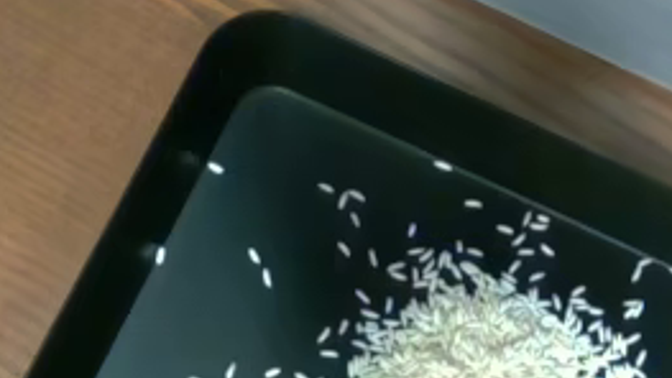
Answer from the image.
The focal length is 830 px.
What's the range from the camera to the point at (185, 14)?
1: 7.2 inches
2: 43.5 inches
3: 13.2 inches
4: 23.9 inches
3
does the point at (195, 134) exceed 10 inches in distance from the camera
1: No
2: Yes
2
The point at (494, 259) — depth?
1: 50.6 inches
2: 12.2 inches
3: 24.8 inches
2
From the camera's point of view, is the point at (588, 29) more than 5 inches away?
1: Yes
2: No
1
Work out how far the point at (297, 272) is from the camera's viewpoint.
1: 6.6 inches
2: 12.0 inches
2
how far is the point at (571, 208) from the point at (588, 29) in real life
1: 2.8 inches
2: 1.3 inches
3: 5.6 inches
1
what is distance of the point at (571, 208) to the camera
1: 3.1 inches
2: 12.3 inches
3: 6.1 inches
2
